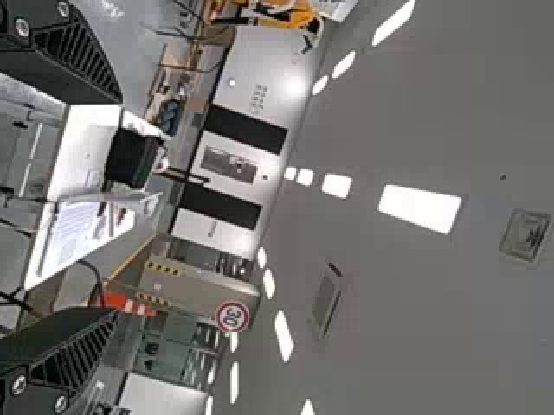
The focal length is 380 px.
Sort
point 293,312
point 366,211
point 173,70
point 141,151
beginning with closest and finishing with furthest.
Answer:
1. point 141,151
2. point 366,211
3. point 173,70
4. point 293,312

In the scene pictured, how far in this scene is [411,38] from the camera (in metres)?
4.298

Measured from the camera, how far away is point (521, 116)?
90.44 inches

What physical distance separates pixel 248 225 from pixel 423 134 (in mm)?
6470

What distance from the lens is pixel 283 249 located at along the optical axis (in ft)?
23.424

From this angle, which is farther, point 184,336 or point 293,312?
point 184,336

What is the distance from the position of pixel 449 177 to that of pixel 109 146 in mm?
2373

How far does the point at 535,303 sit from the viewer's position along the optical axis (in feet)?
5.968

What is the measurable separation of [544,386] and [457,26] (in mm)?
2959

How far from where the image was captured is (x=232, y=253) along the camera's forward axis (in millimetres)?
9437

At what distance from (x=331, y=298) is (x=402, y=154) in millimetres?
1713

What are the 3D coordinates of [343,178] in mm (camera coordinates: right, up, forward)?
(878, 380, 5053)

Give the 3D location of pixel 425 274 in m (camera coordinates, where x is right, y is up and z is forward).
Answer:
(1.050, -0.477, 2.727)

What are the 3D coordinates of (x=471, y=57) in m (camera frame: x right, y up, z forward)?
(1.532, 1.184, 3.018)

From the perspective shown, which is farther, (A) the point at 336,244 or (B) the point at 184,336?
(B) the point at 184,336

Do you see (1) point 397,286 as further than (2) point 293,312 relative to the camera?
No

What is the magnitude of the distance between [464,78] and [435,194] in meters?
0.968

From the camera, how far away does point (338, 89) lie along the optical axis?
684.9 cm

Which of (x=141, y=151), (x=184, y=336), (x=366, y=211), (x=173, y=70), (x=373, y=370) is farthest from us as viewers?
(x=184, y=336)

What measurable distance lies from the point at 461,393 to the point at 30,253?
218.4 cm

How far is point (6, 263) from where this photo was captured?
2169 millimetres

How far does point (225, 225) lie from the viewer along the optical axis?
934.5cm

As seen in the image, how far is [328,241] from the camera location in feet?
16.064
